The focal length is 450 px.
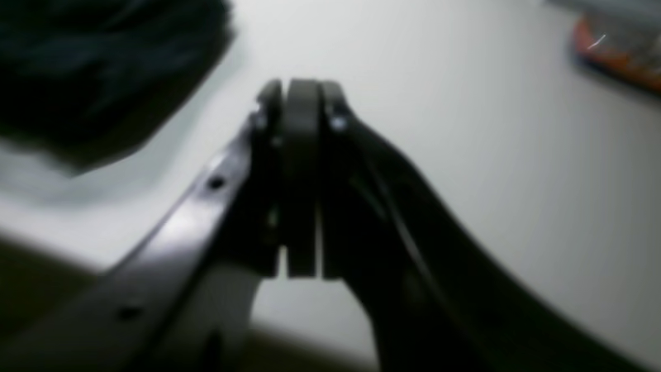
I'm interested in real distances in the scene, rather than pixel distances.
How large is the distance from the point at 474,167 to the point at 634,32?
1.383ft

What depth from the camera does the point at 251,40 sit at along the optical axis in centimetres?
40.2

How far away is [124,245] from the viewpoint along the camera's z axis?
232 mm

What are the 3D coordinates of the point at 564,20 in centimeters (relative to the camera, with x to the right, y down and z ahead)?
(33.2, -23.6, 64.0)

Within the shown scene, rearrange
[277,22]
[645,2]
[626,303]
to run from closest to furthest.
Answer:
[626,303] < [277,22] < [645,2]

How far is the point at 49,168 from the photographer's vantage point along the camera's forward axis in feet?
0.829

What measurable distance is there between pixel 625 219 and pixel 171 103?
0.349m

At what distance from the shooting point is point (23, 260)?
219 millimetres

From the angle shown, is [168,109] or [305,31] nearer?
[168,109]

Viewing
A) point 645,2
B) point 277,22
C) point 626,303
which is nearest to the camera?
point 626,303

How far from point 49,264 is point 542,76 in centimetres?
48.5

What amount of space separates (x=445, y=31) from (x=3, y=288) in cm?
47.9

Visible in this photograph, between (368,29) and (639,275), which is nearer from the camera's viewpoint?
(639,275)

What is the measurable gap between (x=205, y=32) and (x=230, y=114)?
87mm

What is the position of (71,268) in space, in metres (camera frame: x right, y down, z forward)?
(-0.127, 0.040, 0.220)

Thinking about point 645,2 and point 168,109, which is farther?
point 645,2

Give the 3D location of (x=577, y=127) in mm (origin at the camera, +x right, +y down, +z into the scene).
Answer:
(233, -56, 435)

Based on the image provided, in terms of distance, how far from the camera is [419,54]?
0.461m

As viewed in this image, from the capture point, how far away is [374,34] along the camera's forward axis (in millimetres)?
470

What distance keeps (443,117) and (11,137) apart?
1.043ft

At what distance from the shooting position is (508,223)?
0.319 metres

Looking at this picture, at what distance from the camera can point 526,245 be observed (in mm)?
307

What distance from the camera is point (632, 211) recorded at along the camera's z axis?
36.3 cm
